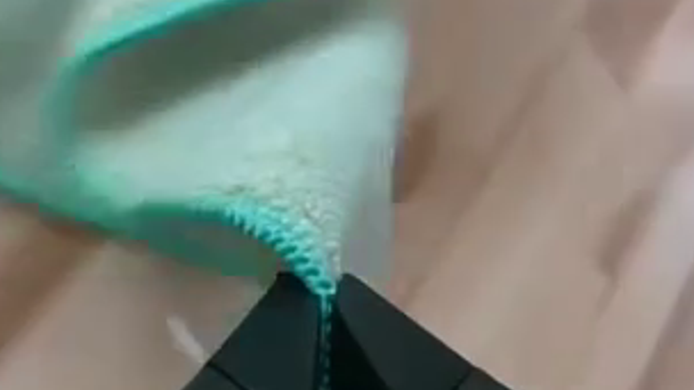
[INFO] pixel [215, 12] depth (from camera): 20 cm
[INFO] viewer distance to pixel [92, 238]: 18 cm
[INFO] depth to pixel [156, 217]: 18 cm
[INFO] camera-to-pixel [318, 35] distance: 21 cm
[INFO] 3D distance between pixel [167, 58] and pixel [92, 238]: 5 cm
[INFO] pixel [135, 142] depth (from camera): 18 cm
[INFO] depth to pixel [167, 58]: 19 cm
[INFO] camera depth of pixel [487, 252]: 27 cm
